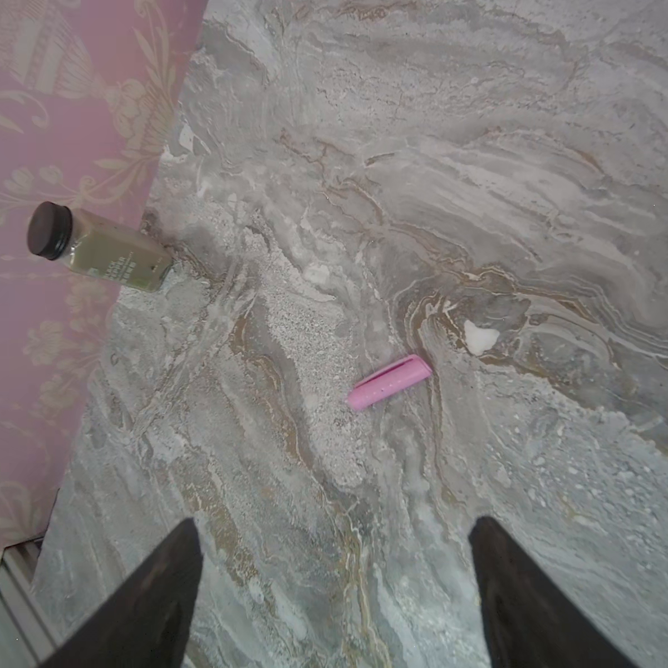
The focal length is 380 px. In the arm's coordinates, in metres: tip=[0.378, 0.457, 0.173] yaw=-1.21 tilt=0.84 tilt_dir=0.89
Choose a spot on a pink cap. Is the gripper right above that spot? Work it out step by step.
Pink cap: at (406, 372)
Going straight down, the gripper lands at: (456, 469)
Gap right in the picture ≈ -0.024 m
Gap up in the picture ≈ 0.055 m
Picture right, in the arm's axes = (cos(yaw), sin(yaw)) = (cos(-1.21), sin(-1.21)) = (0.353, -0.936)
Picture up, in the arm's axes = (-sin(yaw), cos(yaw)) = (0.936, 0.353)
Move = gap right · picture right + gap up · picture up = -0.024 · (0.353, -0.936) + 0.055 · (0.936, 0.353) = (0.043, 0.042) m
New position = tip + move = (0.378, 0.457) + (0.043, 0.042) = (0.421, 0.499) m
Distance to move = √(0.043² + 0.042²) = 0.060 m
Lined up (within 0.02 m)? 0.060 ≥ 0.02, so no
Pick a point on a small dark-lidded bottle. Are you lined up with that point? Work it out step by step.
Small dark-lidded bottle: at (102, 249)
Going straight down, the gripper lands at: (456, 469)
Gap right in the picture ≈ -0.268 m
Gap up in the picture ≈ 0.162 m
Picture right, in the arm's axes = (cos(yaw), sin(yaw)) = (cos(-1.21), sin(-1.21)) = (0.353, -0.936)
Picture up, in the arm's axes = (-sin(yaw), cos(yaw)) = (0.936, 0.353)
Move = gap right · picture right + gap up · picture up = -0.268 · (0.353, -0.936) + 0.162 · (0.936, 0.353) = (0.057, 0.308) m
New position = tip + move = (0.378, 0.457) + (0.057, 0.308) = (0.435, 0.765) m
Distance to move = √(0.057² + 0.308²) = 0.313 m
Lined up (within 0.02 m)? 0.313 ≥ 0.02, so no
